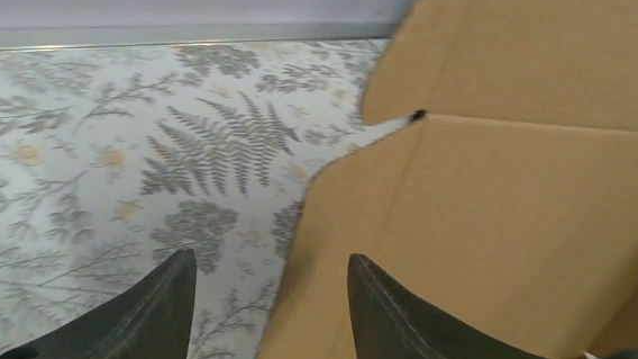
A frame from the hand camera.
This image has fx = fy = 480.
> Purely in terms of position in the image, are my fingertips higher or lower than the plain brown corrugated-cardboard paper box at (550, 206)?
lower
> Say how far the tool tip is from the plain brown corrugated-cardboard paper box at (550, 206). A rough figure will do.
15 centimetres
